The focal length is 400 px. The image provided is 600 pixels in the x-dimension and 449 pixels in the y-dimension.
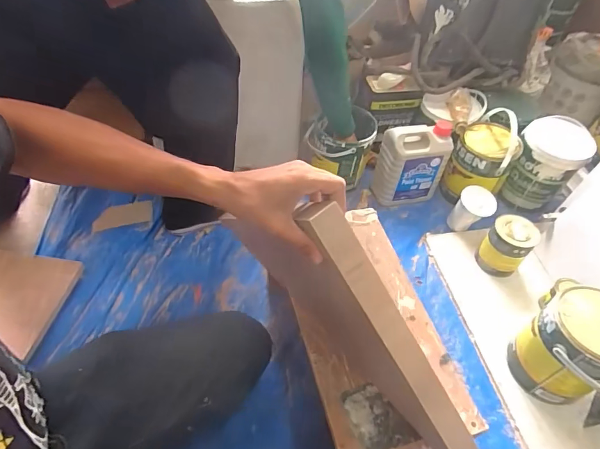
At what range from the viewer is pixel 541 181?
1.090 meters

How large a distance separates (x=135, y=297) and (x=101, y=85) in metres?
0.470

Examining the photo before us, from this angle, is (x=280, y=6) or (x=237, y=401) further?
(x=280, y=6)

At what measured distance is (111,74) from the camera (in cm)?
71.4

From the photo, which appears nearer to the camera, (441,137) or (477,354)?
(477,354)

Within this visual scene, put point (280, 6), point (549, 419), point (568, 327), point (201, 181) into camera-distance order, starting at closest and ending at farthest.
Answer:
point (201, 181), point (568, 327), point (549, 419), point (280, 6)

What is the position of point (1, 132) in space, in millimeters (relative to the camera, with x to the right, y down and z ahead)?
(-257, -79, 345)

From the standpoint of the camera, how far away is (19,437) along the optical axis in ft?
1.070

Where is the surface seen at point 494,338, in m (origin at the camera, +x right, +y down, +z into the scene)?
(0.447, 0.263, 0.902)

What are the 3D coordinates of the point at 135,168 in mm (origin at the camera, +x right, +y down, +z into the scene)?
(-173, -59, 421)

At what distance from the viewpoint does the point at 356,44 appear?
1.259 meters

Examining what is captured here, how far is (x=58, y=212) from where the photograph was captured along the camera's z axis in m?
1.048

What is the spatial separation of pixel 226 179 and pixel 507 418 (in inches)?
29.80

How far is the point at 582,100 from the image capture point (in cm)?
130.4

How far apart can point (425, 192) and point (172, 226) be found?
71.5cm

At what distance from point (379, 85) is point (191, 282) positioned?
0.757 m

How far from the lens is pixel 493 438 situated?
0.764 m

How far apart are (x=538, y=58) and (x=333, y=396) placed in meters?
1.206

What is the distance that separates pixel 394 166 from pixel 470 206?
223 mm

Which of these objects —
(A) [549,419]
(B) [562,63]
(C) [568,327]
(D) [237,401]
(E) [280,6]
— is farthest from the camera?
(B) [562,63]

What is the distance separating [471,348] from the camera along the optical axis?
89.3 centimetres

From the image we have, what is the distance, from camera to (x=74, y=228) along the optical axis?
1.029 m

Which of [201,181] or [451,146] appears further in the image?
[451,146]
